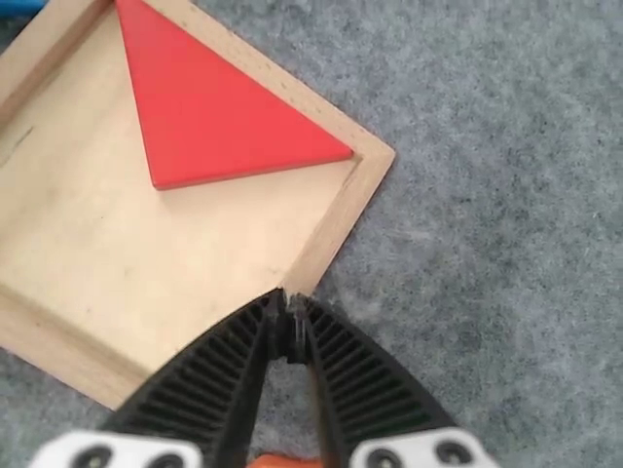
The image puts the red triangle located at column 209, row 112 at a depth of 6 in.
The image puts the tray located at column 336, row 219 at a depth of 6 in.
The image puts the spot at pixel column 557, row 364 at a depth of 7 in.
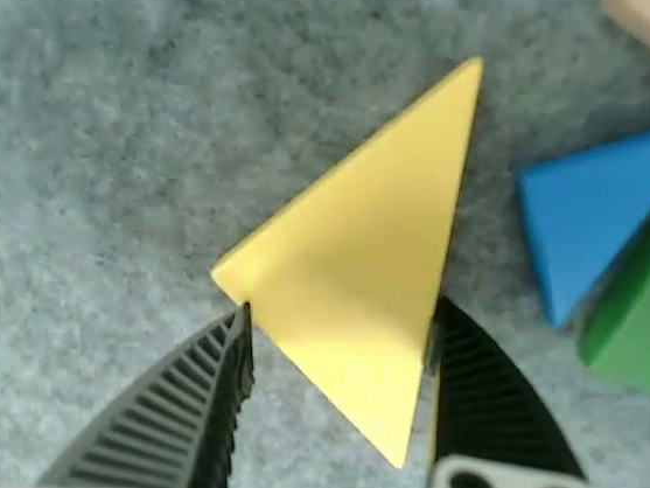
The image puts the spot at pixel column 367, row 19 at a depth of 4 in.
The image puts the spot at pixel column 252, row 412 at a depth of 5 in.
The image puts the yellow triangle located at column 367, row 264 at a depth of 4 in.
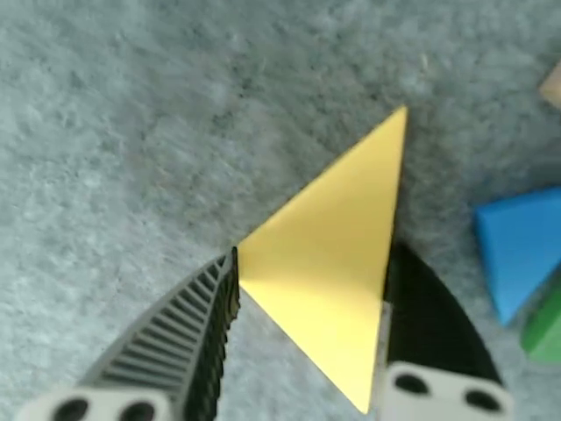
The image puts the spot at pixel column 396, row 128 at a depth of 4 in.
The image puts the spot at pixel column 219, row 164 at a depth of 4 in.
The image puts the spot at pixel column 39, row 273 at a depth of 5 in.
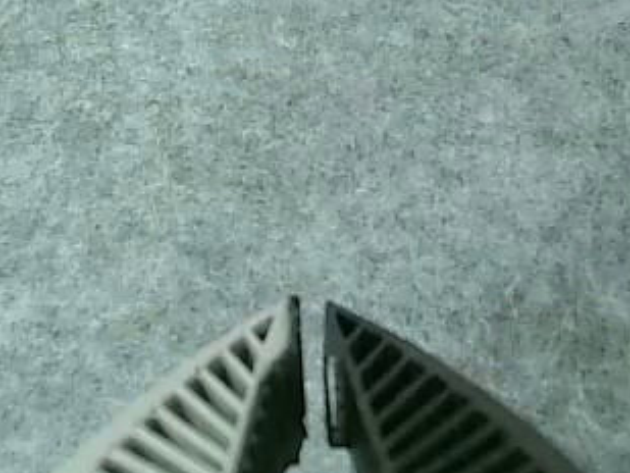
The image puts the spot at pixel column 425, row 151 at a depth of 9 in.
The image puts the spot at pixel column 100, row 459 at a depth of 4 in.
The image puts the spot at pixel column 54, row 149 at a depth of 9 in.
